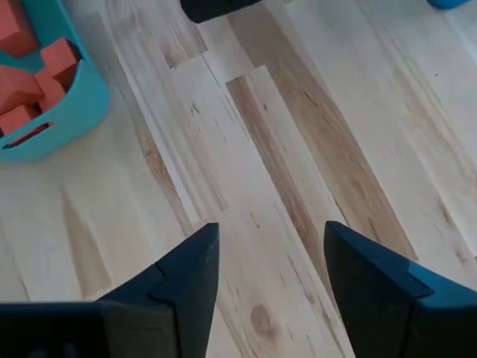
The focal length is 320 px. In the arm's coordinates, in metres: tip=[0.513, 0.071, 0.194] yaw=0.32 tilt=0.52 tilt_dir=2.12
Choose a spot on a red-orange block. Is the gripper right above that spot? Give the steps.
Red-orange block: pixel (61, 54)
Spot straight below the gripper: (282, 229)
Gap right in the image ≈ -0.207 m
Gap up in the image ≈ 0.163 m
Image right, in the arm's axes = (cos(yaw), sin(yaw)) = (cos(0.32), sin(0.32)) = (0.949, 0.315)
Image up, in the arm's axes = (-sin(yaw), cos(yaw)) = (-0.315, 0.949)
Move = gap right × image right + gap up × image up = -0.207 × (0.949, 0.315) + 0.163 × (-0.315, 0.949) = (-0.248, 0.089) m
Target = tip + move = (0.513, 0.071) + (-0.248, 0.089) = (0.265, 0.160) m
Distance to move = √((-0.248)² + 0.089²) = 0.263 m
Lined up (within 0.02 m)? 0.263 ≥ 0.02, so no
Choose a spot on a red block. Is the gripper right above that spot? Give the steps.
Red block: pixel (10, 89)
Spot straight below the gripper: (282, 229)
Gap right in the image ≈ -0.244 m
Gap up in the image ≈ 0.124 m
Image right, in the arm's axes = (cos(yaw), sin(yaw)) = (cos(0.32), sin(0.32)) = (0.949, 0.315)
Image up, in the arm's axes = (-sin(yaw), cos(yaw)) = (-0.315, 0.949)
Move = gap right × image right + gap up × image up = -0.244 × (0.949, 0.315) + 0.124 × (-0.315, 0.949) = (-0.271, 0.041) m
Target = tip + move = (0.513, 0.071) + (-0.271, 0.041) = (0.242, 0.112) m
Distance to move = √((-0.271)² + 0.041²) = 0.274 m
Lined up (within 0.02 m)? 0.274 ≥ 0.02, so no
